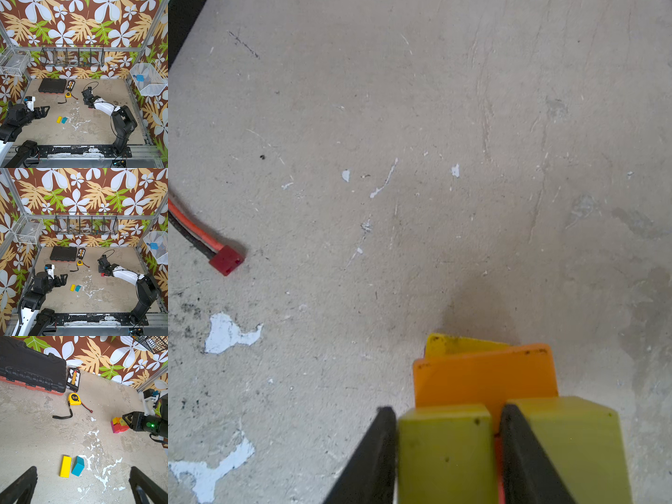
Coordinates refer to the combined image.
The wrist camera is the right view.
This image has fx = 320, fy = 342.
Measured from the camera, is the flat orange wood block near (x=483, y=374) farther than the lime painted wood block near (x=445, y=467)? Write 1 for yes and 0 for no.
1
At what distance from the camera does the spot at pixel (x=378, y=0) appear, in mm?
238 mm from the camera.
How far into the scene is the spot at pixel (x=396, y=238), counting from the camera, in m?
Maybe 0.200 m.
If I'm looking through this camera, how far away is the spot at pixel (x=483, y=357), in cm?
About 12.9 cm from the camera.
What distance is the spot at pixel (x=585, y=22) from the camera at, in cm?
Depth: 23.2 cm.
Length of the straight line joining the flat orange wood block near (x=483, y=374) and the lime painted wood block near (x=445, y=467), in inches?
Best guess: 1.8 in.
